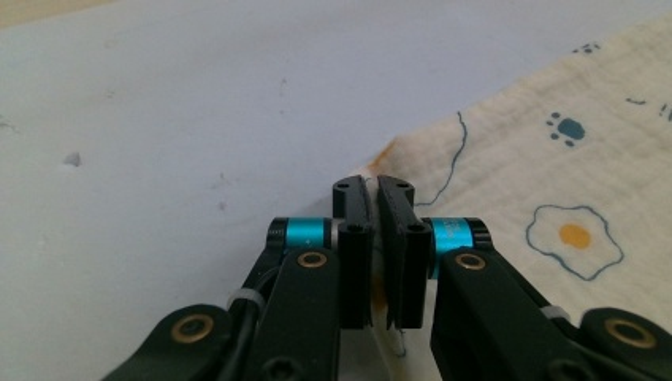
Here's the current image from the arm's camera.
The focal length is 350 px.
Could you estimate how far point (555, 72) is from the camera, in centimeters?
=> around 16.0 cm
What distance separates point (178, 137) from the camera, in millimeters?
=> around 132 mm
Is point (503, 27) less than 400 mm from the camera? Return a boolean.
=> true
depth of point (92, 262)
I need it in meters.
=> around 0.106 m
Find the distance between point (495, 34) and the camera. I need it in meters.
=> around 0.173 m
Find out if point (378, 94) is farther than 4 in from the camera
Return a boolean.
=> true
